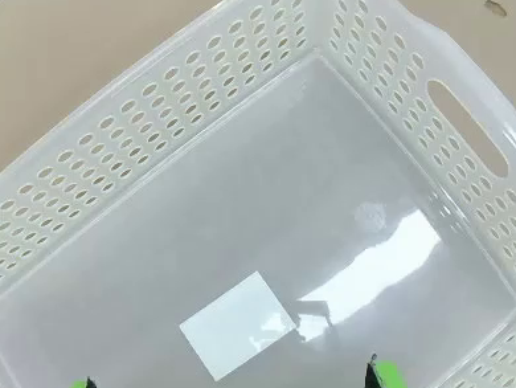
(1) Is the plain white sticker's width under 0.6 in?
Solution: no
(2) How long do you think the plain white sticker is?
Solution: Looks like 2.0 in.
